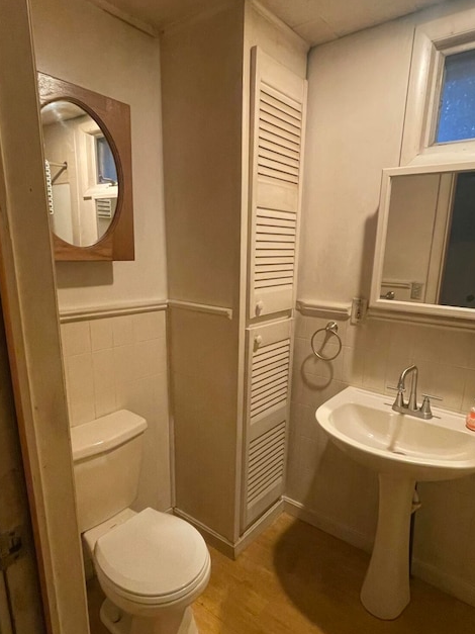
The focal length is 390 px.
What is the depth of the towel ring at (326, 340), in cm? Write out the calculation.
Opposite edges: (329, 322), (329, 363)
True span ≈ 18.8 cm
Span in the image = 363 − 322 = 41 px
Depth = focal length × true span ÷ span in the image = 390 × 18.8 ÷ 41 = 178.8 cm
